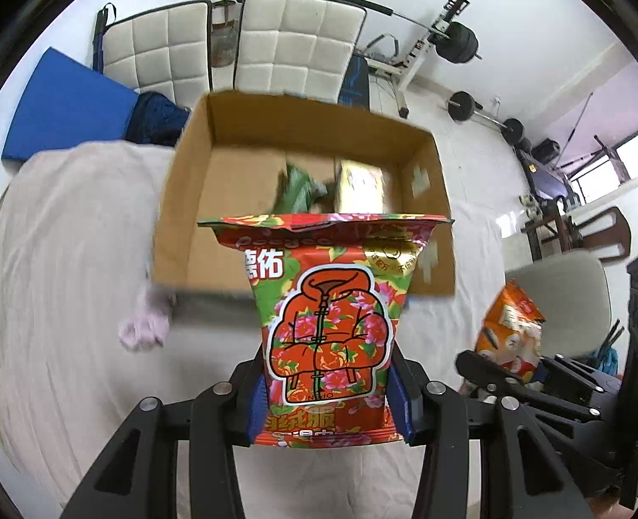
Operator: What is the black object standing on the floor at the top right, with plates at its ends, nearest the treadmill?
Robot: A barbell or dumbbell
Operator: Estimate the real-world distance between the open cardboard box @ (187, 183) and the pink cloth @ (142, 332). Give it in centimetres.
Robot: 19.8
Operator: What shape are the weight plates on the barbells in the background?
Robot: Round discs
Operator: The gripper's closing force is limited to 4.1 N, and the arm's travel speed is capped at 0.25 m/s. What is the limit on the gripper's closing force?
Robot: 4.1 N
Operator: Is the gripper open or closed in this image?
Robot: The gripper is open, with its two jaws spread apart on either side of the bag.
